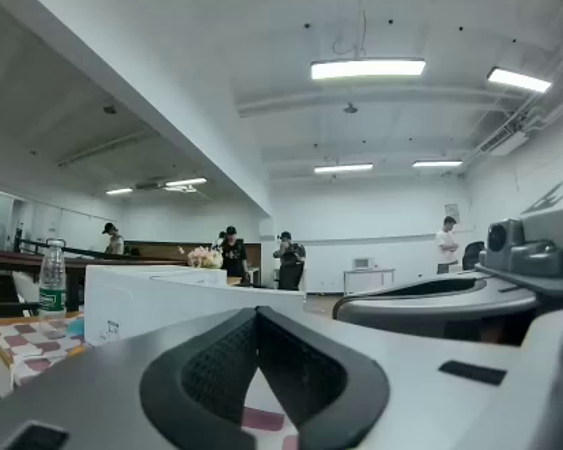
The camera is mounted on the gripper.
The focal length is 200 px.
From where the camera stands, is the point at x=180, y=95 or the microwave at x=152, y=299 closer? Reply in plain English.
That would be the microwave at x=152, y=299.
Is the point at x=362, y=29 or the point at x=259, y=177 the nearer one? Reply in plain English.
Should be the point at x=362, y=29.
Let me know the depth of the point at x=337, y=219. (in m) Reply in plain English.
Roughly 5.39 m.
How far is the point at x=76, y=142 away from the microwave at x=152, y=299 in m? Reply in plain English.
4.82 m
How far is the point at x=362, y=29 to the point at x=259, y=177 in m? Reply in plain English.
My estimate is 3.22 m.
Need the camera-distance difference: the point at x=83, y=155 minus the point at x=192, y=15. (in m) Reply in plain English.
Around 1.78 m deeper.
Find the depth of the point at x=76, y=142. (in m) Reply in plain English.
The camera is 2.74 m from the point at x=76, y=142.
